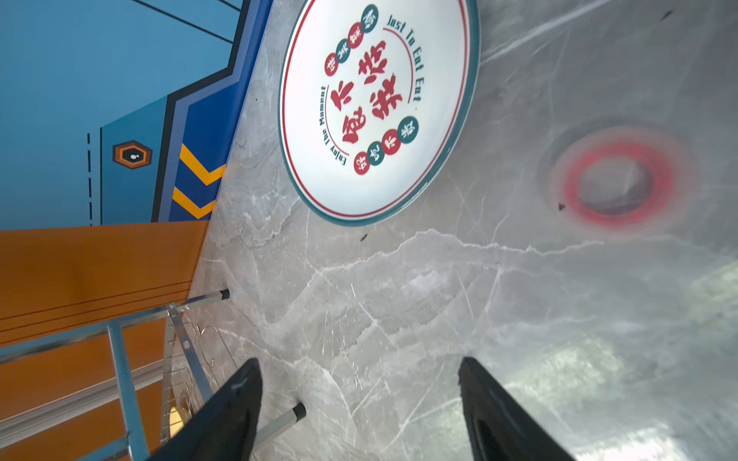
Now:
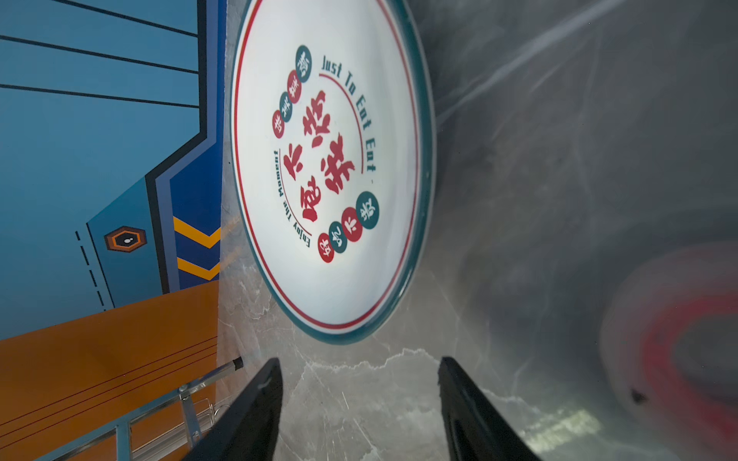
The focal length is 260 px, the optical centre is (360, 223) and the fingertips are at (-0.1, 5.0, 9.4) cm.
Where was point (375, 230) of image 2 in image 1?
[412, 143]
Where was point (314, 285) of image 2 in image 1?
[346, 191]
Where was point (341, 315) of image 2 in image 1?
[370, 207]
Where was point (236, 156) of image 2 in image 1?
[284, 87]
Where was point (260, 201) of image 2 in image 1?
[299, 128]
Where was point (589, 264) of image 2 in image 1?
[547, 152]
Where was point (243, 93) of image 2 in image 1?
[302, 36]
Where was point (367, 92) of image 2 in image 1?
[425, 44]
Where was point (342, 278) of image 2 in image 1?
[374, 183]
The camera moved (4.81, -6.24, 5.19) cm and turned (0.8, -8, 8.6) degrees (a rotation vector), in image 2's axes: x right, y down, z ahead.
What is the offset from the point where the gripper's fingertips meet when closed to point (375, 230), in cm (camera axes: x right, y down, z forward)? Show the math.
In image 1: (412, 143)
Lens distortion: small, but non-square pixels can throw off triangulation
Estimated depth ≈ 13.3 cm
Right of the camera = (x − centre x) × depth / focal length = (375 − 360) × 13.3 / 260 = 0.8 cm
Down from the camera = (y − centre y) × depth / focal length = (230 − 223) × 13.3 / 260 = 0.4 cm
From the fingertips = (right, down, depth) − fingertips = (0.8, 0.4, 13.3) − (-0.1, 5.0, 9.4) = (0.9, -4.6, 3.9) cm
If I closed now, would that point be between the fingertips? no
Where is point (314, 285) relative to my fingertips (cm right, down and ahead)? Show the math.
In image 1: (346, 191)
Lens distortion: small, but non-square pixels can throw off triangulation
Estimated depth ≈ 18.1 cm
Right of the camera ≈ -3.2 cm
Down from the camera ≈ 4.1 cm
From the fingertips = (right, down, depth) − fingertips = (-3.2, 4.1, 18.1) − (-0.1, 5.0, 9.4) = (-3.1, -0.9, 8.7) cm
If I closed now, would that point be between the fingertips? no
